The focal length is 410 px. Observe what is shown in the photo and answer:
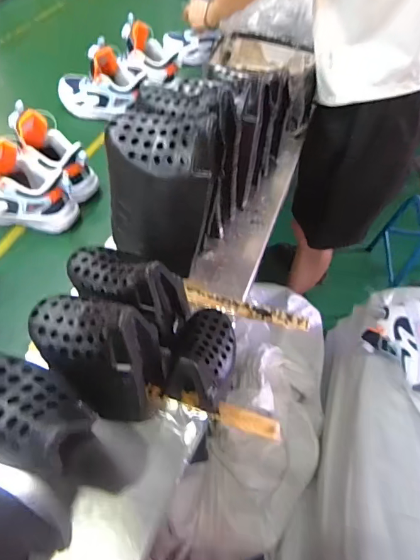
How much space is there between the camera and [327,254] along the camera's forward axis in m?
1.149

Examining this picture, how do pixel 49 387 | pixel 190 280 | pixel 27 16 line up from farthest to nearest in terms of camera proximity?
pixel 27 16, pixel 190 280, pixel 49 387

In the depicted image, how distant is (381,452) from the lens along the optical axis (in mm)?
790

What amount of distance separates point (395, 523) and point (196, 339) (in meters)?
0.539

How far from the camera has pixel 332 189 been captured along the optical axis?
0.889m

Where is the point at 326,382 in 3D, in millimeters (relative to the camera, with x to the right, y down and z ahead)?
(305, 269, 1069)

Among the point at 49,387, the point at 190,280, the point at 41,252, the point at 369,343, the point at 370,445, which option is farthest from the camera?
the point at 369,343

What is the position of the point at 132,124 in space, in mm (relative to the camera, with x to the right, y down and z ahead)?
(-88, -177, 466)

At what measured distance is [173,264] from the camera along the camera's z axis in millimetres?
585

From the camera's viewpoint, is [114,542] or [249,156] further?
[249,156]

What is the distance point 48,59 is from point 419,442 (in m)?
1.507

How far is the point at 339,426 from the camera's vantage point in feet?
2.942

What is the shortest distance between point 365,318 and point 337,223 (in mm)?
265

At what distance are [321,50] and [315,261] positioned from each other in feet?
1.840

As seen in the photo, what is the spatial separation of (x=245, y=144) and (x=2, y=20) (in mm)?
1098

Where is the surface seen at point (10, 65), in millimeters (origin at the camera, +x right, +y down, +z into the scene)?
(-634, -680, 1296)

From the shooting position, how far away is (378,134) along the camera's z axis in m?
0.781

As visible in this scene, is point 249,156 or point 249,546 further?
point 249,546

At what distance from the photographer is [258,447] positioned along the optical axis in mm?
911

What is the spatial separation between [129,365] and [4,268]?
37.6 centimetres

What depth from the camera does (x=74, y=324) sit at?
40.4 cm

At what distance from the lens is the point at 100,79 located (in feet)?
2.704

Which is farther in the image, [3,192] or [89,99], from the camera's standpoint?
[89,99]
